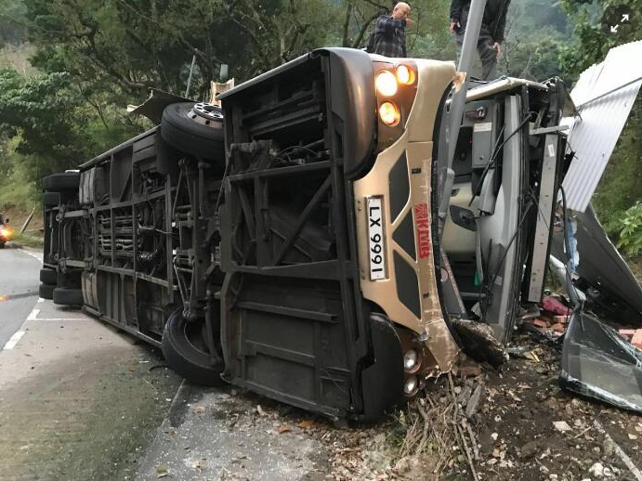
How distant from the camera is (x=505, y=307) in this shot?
368 centimetres

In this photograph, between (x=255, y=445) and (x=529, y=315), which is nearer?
(x=255, y=445)

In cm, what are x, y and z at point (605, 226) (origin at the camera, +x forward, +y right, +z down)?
(933, 509, -26)

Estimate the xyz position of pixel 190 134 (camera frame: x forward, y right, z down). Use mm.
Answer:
(3920, -977, -799)

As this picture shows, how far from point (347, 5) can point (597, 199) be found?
33.8 ft

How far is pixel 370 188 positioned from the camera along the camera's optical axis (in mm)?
2718

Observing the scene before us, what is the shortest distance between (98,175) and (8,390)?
3.04m

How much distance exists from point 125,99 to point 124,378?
18335 mm

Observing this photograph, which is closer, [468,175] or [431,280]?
[431,280]

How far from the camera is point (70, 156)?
2230 cm

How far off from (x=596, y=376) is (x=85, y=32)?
18.8 m

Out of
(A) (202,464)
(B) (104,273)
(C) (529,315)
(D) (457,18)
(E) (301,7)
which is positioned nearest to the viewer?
(A) (202,464)

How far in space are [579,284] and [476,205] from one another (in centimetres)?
254

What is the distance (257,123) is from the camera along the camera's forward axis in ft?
11.5

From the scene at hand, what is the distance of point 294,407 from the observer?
336cm

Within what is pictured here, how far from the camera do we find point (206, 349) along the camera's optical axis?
4.14m

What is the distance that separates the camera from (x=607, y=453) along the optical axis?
2.56 metres

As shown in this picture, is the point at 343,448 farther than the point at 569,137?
No

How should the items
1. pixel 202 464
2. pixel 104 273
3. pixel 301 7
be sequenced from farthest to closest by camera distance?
pixel 301 7
pixel 104 273
pixel 202 464

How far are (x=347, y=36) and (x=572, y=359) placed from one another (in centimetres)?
1570

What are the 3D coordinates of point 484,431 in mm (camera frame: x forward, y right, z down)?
(2797, 878, 1025)

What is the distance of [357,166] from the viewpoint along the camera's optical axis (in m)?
2.75

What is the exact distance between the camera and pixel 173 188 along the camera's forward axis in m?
4.55
